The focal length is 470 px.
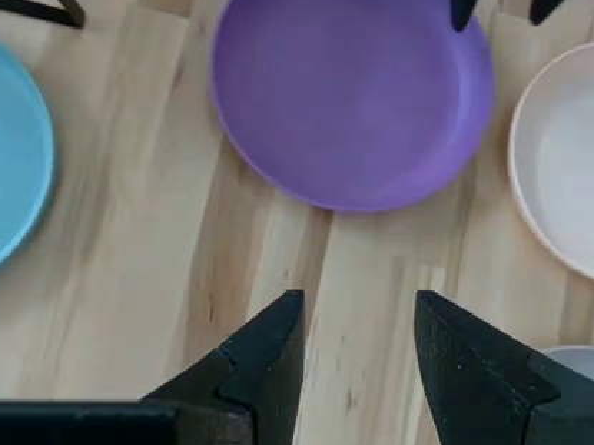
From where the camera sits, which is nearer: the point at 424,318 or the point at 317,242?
the point at 424,318

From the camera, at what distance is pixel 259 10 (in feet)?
1.085

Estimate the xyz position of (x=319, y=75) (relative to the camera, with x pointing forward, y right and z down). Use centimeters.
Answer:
(33.7, 1.7, -10.7)

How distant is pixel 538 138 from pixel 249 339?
0.340 meters

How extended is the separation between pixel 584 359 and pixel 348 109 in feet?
0.825

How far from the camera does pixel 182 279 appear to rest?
0.317 m

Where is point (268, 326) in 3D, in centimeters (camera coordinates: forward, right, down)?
(8.3, -0.5, 1.9)

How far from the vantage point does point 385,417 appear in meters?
0.314

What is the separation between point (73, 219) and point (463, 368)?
0.984ft

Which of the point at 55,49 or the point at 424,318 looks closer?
the point at 424,318

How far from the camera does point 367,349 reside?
0.319m

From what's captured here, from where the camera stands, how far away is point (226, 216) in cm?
32.4

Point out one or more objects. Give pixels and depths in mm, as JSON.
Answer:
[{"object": "purple plate", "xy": [349, 85], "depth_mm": 338}]

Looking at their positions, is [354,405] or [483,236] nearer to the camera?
[354,405]

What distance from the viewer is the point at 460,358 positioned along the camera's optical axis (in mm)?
77

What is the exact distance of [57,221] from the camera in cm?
31.6

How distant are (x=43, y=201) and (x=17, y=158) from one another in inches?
1.55

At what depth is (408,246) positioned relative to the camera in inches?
12.98
